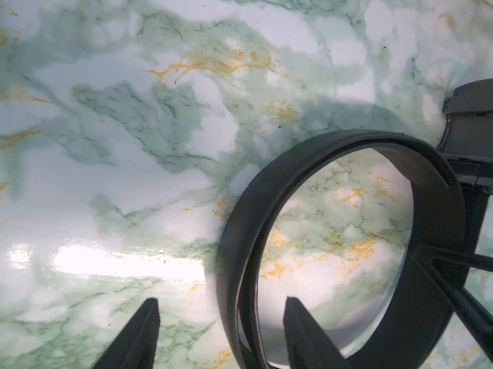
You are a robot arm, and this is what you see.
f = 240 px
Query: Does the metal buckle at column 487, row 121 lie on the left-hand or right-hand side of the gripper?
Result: right
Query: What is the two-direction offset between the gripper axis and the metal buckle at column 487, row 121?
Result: Right 8.2 in, then up 1.6 in
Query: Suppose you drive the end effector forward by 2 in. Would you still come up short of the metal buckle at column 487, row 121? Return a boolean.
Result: True
